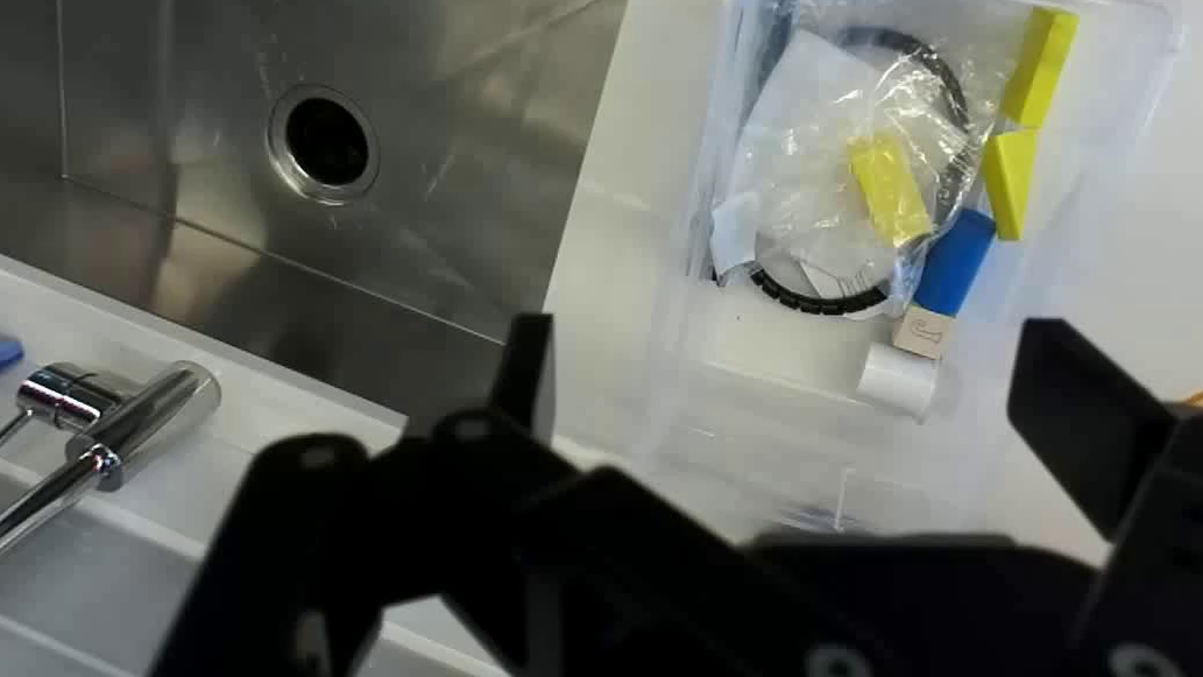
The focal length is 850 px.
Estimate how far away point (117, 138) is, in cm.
86.2
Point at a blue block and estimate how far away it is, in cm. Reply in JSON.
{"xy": [955, 260], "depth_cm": 50.8}
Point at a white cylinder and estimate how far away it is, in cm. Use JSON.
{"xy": [899, 379], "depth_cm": 53.6}
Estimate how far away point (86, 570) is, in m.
0.659
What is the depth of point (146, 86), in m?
0.833
